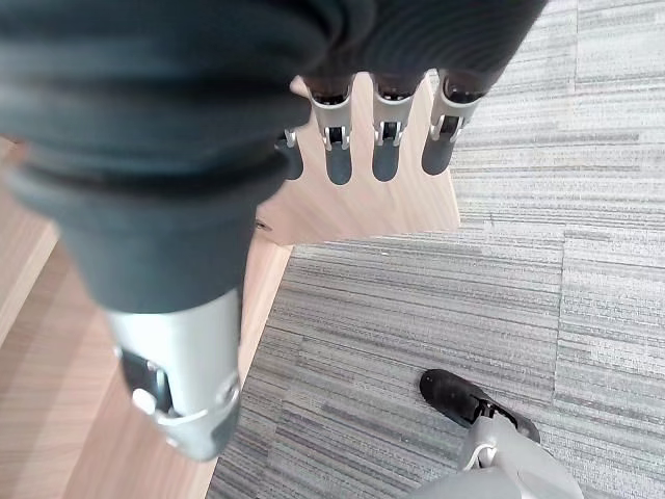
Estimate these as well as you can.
shallower of the surface at (542, 428) and the surface at (555, 133): surface at (542, 428)
the surface at (507, 181) distance from lens (mm): 623
farther one between the surface at (374, 236) and the surface at (597, 382): surface at (374, 236)
the surface at (180, 343) camera distance (mm): 69
